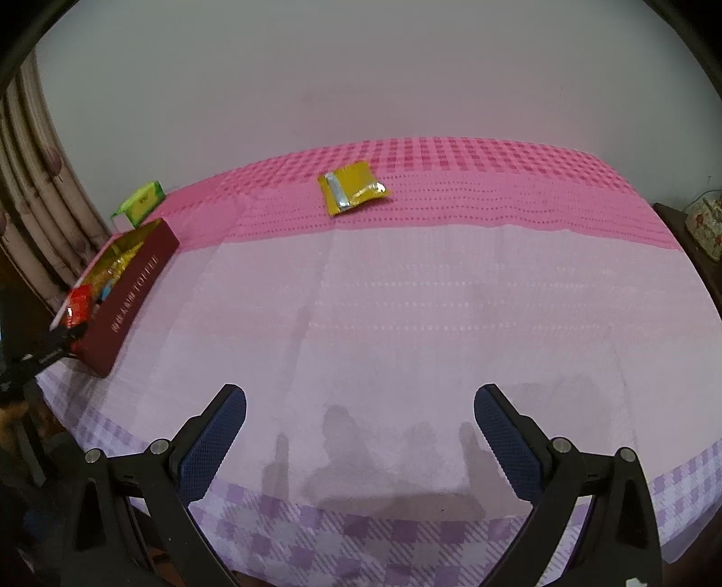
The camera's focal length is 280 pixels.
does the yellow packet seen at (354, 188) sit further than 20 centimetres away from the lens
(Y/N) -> Y
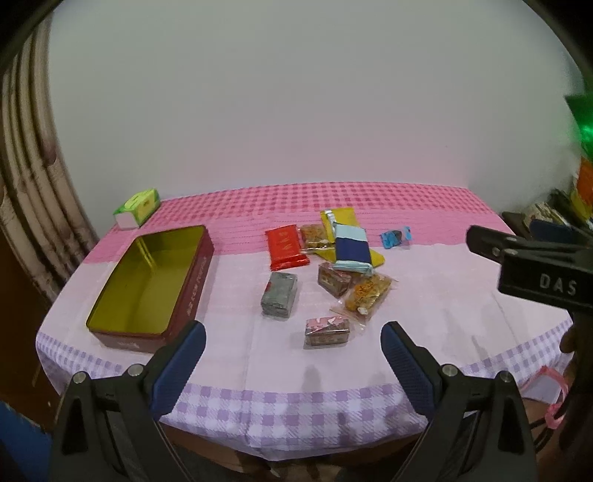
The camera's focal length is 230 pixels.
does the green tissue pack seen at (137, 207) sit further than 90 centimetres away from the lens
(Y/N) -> N
